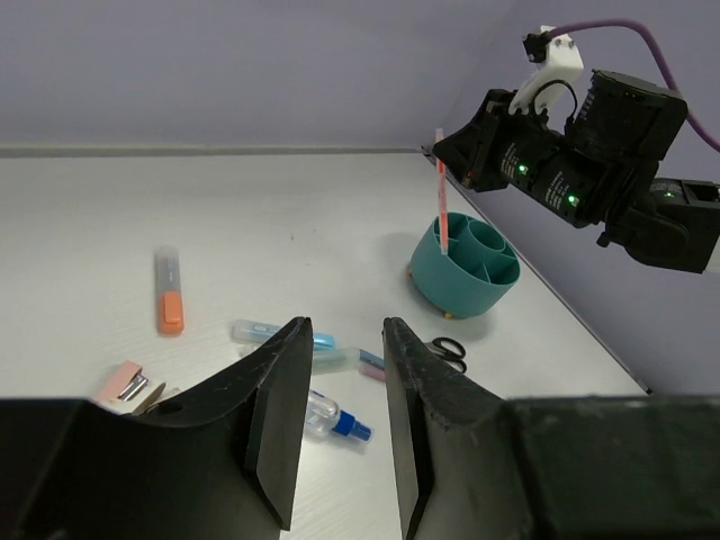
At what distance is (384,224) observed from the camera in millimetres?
752

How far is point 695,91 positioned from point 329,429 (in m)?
0.730

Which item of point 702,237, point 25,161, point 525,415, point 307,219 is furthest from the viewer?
point 307,219

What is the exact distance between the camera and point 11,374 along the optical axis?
371 millimetres

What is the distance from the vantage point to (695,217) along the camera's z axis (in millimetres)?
340

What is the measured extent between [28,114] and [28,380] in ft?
1.197

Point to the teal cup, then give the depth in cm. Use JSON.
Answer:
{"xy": [464, 276], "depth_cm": 59.1}

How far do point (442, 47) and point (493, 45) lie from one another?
13.0cm

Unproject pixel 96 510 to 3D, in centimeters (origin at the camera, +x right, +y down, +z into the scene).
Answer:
(-2.4, 2.1, 3.8)

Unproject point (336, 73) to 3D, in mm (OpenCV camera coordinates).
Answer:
(-46, -351, 757)

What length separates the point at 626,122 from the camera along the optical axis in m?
0.328

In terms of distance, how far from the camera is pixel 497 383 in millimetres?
607

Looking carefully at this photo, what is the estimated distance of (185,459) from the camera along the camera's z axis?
0.164 feet

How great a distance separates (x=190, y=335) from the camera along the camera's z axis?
46.5 centimetres

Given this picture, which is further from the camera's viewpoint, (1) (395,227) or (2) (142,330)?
(1) (395,227)

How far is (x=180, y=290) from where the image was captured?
0.488m

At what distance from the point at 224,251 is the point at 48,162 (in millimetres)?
242

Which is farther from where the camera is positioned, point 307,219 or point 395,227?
point 395,227
